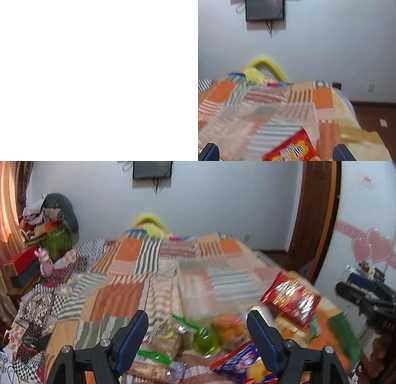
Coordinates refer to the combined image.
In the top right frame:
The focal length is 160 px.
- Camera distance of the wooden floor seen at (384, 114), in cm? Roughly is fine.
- It's roughly 173cm from the lens.
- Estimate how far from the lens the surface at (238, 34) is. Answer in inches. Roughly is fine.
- It's 65in away.
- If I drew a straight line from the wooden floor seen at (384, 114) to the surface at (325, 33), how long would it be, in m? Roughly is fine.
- About 1.16m.
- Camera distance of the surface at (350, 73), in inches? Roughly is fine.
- Estimated at 70in.
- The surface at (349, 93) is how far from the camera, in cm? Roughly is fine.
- About 185cm.
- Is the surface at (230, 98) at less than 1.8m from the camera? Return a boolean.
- True
